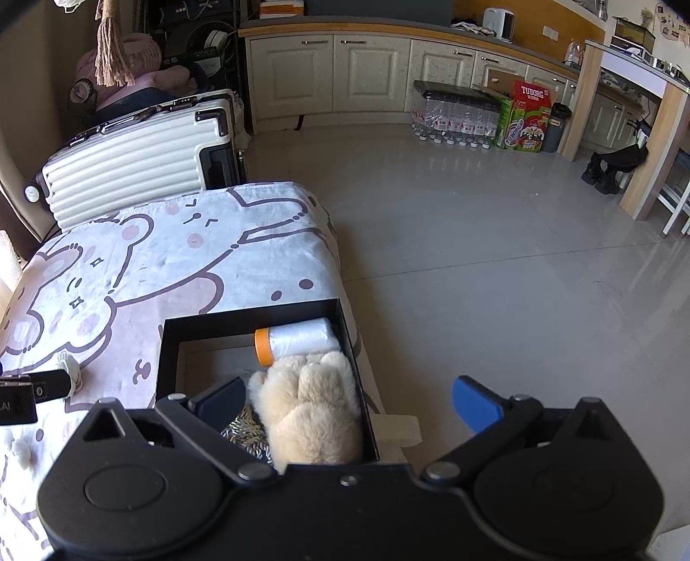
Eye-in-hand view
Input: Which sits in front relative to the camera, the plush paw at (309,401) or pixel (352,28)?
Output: the plush paw at (309,401)
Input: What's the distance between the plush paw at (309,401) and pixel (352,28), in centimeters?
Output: 140.9cm
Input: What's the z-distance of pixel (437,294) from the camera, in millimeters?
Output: 681mm
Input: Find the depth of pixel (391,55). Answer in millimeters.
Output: 1117mm
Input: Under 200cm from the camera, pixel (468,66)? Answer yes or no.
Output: yes
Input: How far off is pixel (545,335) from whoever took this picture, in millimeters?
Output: 615mm
